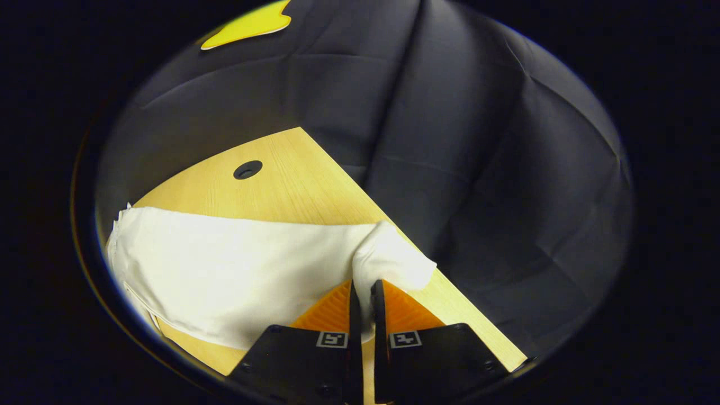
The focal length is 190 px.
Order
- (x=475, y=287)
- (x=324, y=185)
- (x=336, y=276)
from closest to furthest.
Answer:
(x=336, y=276) < (x=324, y=185) < (x=475, y=287)

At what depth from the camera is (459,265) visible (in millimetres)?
449

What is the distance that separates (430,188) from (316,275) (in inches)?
15.65

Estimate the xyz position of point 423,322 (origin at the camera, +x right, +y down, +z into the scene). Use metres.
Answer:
(0.035, 0.073, 0.078)

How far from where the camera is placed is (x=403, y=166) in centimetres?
45.3

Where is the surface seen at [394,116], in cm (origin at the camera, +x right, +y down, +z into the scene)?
(7.6, -24.3, 37.2)

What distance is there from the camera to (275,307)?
0.429 ft

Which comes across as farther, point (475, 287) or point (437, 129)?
point (475, 287)

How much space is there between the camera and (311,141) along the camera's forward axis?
1.138 feet

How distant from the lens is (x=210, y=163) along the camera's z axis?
0.913ft

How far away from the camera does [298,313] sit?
0.423ft

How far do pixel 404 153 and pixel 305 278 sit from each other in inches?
15.34

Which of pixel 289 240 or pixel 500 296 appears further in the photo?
pixel 500 296

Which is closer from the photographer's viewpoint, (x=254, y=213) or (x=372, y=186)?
(x=254, y=213)

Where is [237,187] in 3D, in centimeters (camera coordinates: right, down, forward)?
(-19.4, -3.6, 23.5)

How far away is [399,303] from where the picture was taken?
4.01 inches

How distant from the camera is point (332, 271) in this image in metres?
0.161

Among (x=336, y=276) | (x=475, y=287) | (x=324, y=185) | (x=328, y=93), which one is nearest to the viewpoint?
(x=336, y=276)

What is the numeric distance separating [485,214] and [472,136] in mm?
204

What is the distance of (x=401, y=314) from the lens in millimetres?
90

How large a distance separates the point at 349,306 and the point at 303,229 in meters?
0.116

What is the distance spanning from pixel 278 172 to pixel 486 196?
1.392ft

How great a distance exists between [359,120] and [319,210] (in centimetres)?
33.5
